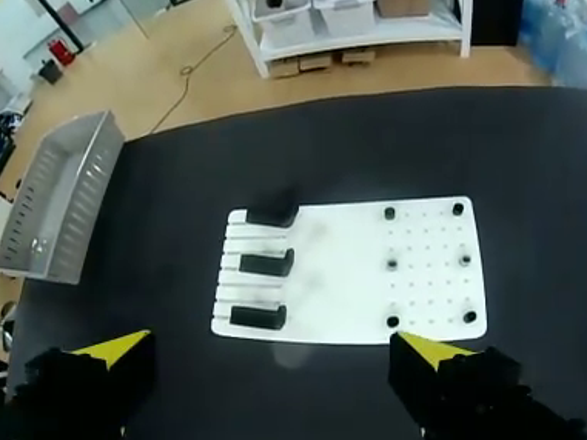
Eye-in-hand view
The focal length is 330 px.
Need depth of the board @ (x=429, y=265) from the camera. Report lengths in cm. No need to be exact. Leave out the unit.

32

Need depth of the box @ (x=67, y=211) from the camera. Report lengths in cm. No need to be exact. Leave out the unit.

42

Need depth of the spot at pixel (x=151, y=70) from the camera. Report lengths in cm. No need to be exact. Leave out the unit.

217

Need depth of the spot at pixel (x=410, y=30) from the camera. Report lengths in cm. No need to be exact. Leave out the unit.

139

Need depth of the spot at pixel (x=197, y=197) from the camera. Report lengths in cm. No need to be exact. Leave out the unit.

45

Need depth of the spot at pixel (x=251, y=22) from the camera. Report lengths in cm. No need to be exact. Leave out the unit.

151

